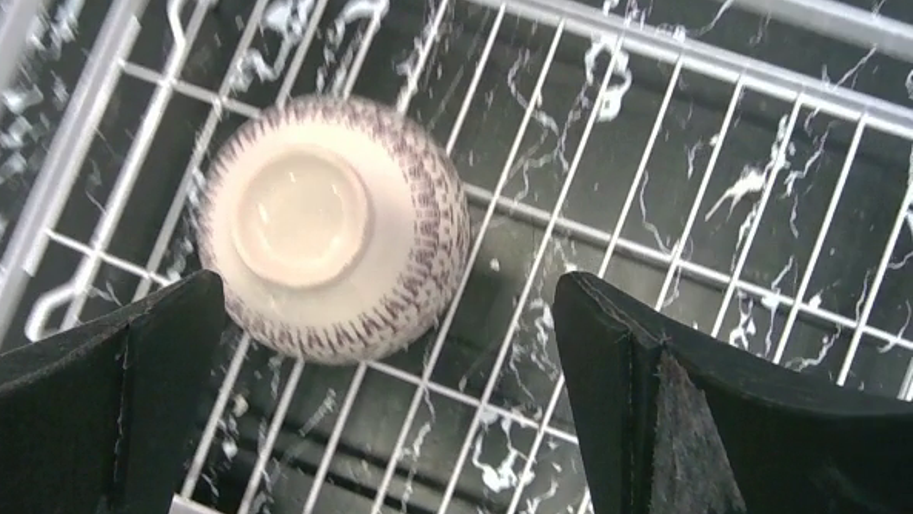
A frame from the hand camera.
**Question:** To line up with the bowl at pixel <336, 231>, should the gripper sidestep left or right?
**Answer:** left

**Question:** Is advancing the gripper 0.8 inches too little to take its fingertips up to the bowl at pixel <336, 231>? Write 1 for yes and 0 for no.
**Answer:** 1

